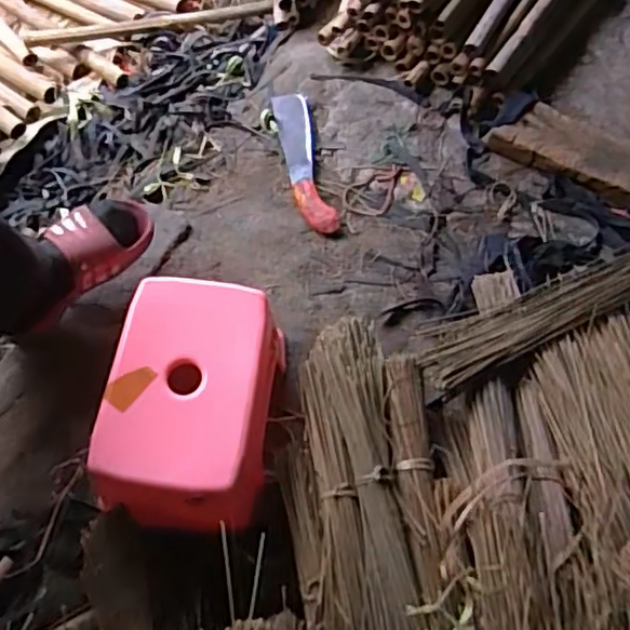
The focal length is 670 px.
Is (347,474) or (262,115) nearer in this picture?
(347,474)

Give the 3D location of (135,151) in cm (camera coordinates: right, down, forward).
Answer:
(-33.6, -30.5, 120.6)

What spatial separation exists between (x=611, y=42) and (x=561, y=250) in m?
0.505

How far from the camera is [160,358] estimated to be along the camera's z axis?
2.698 ft

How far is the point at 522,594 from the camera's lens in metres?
0.678

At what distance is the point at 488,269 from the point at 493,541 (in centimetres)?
46.6

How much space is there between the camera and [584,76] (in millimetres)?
1217

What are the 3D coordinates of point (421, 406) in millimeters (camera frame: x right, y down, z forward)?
(127, 105, 856)

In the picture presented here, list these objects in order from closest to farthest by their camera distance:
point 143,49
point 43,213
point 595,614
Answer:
point 595,614, point 43,213, point 143,49

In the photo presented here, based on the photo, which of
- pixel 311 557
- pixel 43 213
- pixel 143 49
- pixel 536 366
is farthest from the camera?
pixel 143 49

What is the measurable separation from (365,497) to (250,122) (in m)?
0.697

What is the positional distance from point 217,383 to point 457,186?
554 mm

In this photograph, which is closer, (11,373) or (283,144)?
(11,373)

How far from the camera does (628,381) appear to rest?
87.9 cm

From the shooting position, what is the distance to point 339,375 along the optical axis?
852mm

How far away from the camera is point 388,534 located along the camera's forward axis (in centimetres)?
77.4

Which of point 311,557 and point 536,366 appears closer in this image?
point 311,557

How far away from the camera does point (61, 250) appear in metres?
0.896

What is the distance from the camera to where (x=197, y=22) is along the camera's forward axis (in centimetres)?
132.3

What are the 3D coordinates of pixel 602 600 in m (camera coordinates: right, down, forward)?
(0.263, 0.256, 0.696)

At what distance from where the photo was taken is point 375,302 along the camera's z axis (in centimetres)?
103.0

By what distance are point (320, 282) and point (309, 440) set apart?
27.4 centimetres

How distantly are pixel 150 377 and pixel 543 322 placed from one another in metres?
0.519
